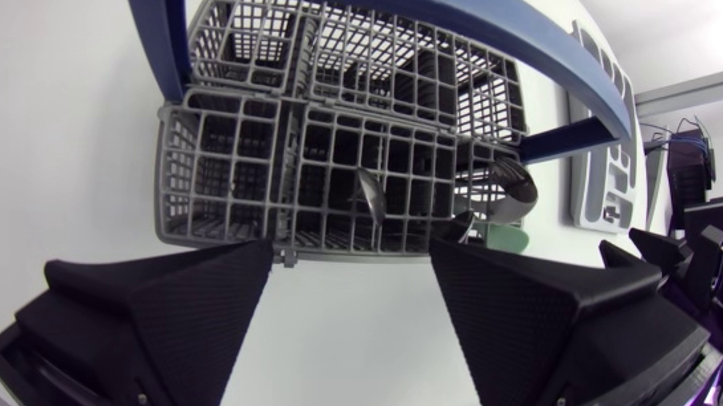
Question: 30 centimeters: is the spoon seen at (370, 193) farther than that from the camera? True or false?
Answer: False

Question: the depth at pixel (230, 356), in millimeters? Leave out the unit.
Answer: 78

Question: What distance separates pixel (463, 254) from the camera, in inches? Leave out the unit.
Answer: 3.5

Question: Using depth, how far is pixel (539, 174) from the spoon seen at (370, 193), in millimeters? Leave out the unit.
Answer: 337

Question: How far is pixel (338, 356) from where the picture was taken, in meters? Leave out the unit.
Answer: 0.269

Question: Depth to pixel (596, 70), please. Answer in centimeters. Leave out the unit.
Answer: 7.3

